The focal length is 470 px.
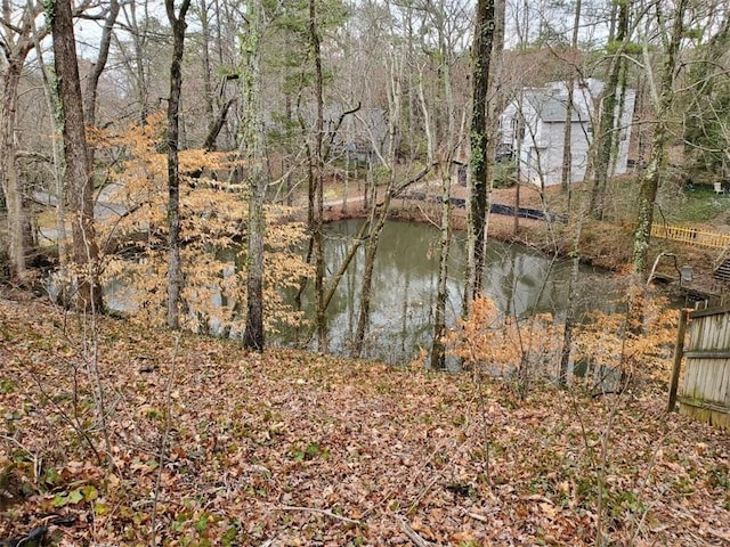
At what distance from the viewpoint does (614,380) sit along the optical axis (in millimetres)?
11555

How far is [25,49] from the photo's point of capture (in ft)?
37.1

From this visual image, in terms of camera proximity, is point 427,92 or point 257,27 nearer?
point 257,27

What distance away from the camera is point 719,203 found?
2114cm

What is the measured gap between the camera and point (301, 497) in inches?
157

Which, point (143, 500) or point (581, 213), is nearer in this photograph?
point (143, 500)

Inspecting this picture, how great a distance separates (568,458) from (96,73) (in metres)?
12.3

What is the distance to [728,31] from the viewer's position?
15.3 m

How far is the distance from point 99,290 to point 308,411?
20.5ft

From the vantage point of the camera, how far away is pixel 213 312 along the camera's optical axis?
12156mm

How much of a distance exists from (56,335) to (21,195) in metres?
9.19

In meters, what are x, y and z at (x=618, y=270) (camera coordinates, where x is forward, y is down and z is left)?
(17.88, -0.11, -9.68)

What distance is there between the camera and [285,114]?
17.6 meters

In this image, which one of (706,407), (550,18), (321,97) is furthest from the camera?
(550,18)

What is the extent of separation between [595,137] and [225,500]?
11.2 m

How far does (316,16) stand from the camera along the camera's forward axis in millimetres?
10422

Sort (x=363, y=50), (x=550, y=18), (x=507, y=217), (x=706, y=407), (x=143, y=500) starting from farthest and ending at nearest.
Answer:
(x=507, y=217) > (x=550, y=18) > (x=363, y=50) > (x=706, y=407) > (x=143, y=500)

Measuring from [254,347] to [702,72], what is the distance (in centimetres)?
1912

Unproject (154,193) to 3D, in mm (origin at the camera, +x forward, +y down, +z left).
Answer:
(10164, -1745, 4566)

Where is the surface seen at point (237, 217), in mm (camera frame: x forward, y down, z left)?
(11531, -1390, 3131)

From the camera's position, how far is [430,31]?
1269cm

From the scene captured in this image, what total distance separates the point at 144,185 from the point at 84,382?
6.09 m
